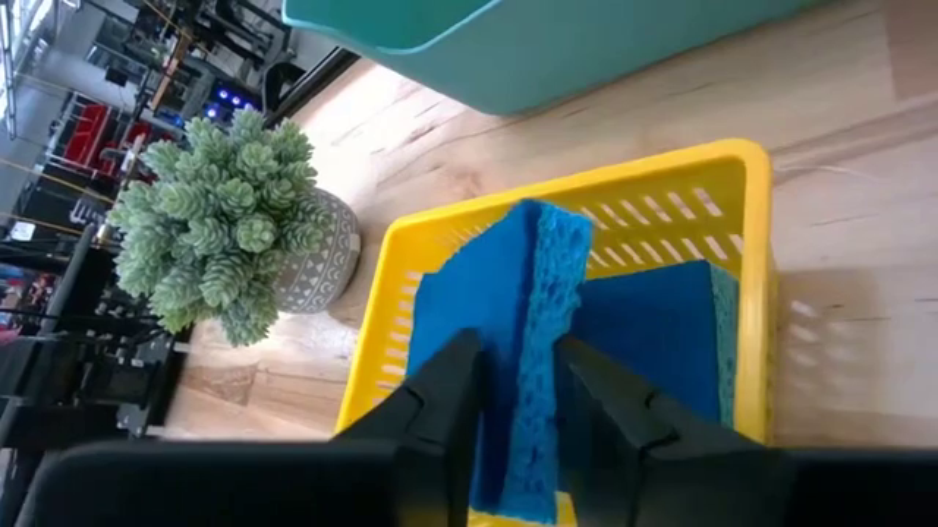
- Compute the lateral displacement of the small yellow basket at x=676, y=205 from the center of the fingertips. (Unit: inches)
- 1.8 inches to the right
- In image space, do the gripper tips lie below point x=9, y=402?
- No
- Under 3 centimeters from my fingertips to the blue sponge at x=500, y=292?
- Yes
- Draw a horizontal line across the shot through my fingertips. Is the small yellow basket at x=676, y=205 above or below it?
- Above
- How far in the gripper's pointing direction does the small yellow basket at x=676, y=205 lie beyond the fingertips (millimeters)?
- ~33 millimeters
